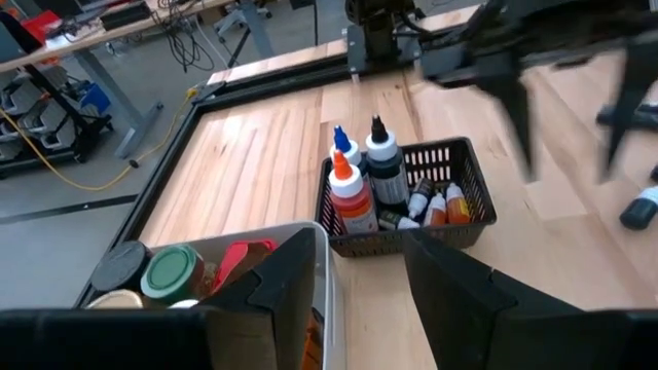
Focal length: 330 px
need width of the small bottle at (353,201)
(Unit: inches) 1.3
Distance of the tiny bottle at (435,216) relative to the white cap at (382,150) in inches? 3.3
